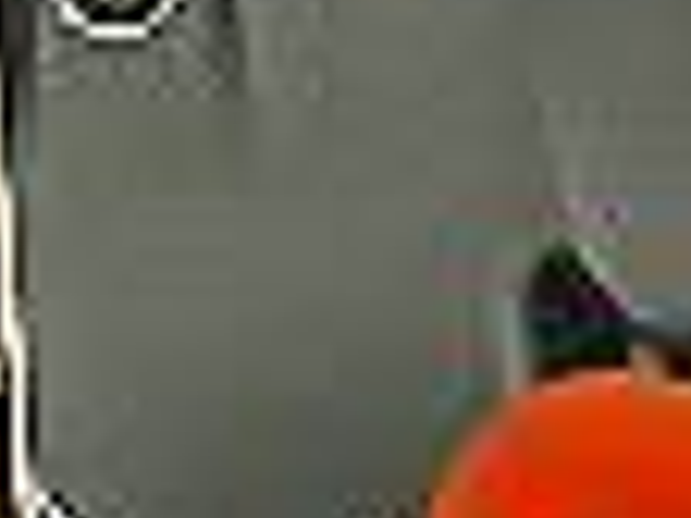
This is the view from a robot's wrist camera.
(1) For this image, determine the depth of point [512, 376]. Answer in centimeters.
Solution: 45.6cm or so.
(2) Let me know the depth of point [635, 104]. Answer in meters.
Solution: Approximately 0.504m.
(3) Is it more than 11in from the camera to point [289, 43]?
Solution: yes
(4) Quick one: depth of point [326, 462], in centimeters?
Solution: Roughly 43.9cm.
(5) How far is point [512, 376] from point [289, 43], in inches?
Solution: About 6.4in.
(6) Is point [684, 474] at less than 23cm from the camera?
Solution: yes
